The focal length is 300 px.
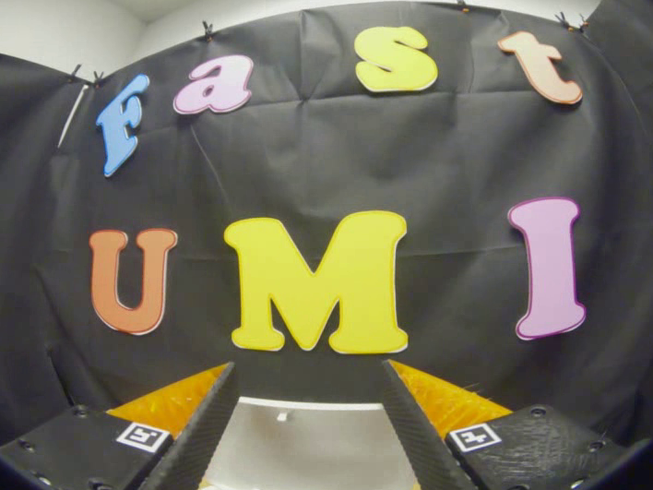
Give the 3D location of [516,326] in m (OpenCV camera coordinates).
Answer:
(0.352, 0.171, 0.444)

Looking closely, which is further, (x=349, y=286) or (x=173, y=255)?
(x=173, y=255)

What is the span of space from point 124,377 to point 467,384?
0.840m

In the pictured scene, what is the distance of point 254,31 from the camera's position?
0.615 meters

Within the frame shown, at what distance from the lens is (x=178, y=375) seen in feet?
1.874

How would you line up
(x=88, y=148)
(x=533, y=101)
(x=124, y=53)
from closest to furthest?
(x=533, y=101) < (x=88, y=148) < (x=124, y=53)

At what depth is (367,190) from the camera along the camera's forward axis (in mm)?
527

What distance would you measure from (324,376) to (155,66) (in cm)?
110.6

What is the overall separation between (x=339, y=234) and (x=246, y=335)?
0.967 ft

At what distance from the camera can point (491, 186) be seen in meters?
0.480

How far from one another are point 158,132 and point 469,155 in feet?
2.456

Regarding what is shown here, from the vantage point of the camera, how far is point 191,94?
2.074 feet

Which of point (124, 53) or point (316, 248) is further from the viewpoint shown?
point (124, 53)

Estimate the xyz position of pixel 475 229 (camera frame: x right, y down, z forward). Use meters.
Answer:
(0.267, -0.030, 0.480)

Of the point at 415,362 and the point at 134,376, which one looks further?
the point at 134,376

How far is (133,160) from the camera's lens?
641mm

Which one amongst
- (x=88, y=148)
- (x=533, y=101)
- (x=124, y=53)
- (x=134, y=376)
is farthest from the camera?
(x=124, y=53)

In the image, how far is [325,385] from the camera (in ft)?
1.708

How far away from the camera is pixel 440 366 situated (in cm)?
47.4

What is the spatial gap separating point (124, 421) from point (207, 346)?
0.566 m

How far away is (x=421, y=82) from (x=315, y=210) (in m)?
0.391

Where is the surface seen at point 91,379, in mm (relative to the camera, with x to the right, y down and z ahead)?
(-720, 486, 604)

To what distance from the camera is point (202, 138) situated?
0.604m
